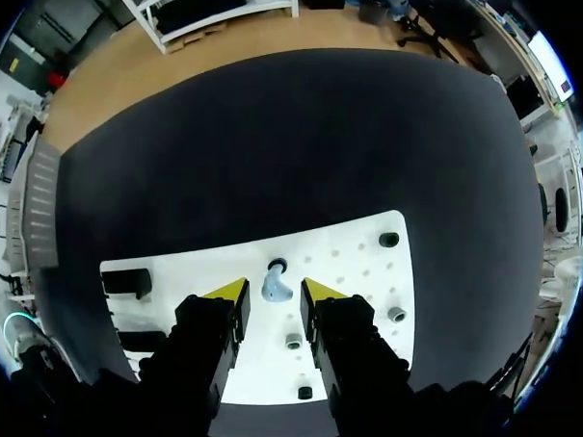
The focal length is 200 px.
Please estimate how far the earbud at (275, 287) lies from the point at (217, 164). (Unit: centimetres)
10.8 centimetres
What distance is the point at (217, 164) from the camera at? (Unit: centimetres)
15.4 centimetres
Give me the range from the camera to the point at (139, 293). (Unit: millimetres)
119 millimetres
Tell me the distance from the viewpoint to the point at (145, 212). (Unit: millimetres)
154 millimetres
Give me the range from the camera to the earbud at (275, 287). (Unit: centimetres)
10.4 centimetres
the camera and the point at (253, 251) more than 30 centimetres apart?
No
